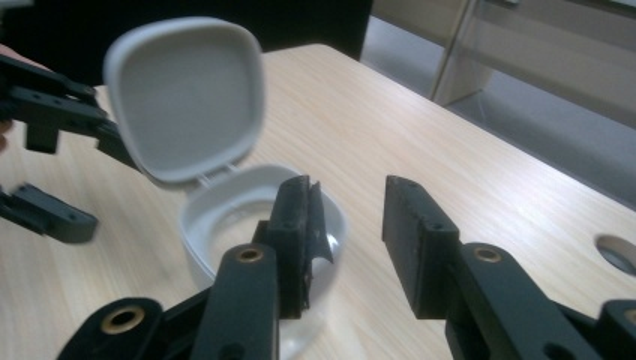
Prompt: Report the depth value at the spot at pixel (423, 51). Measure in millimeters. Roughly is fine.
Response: About 2026 millimeters.

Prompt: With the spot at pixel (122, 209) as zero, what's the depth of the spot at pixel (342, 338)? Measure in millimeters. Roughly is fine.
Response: About -60 millimeters.

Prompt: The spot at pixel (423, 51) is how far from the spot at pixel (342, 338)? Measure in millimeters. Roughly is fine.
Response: About 2125 millimeters.

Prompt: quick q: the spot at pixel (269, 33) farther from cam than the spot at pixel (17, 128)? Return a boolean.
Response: True

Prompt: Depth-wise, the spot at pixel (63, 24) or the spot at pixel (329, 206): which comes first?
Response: The spot at pixel (329, 206).

